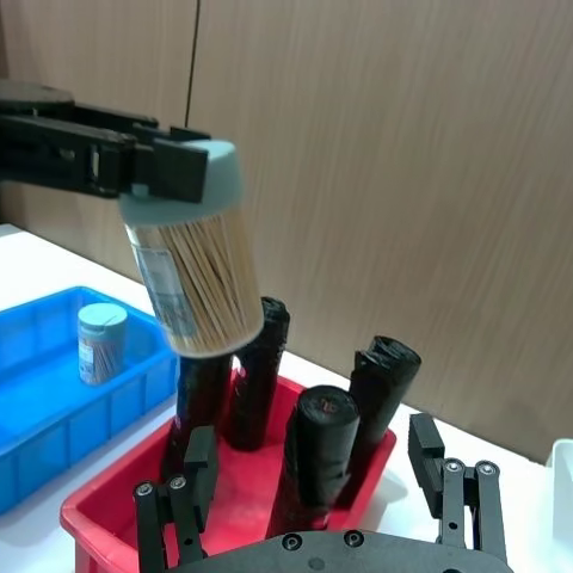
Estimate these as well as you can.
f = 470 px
Query: In the real world, how wide is the lid at (102,319)?
Result: 0.045 m
Query: From the camera, how far is the lid at (102,319)?
Result: 0.490 m
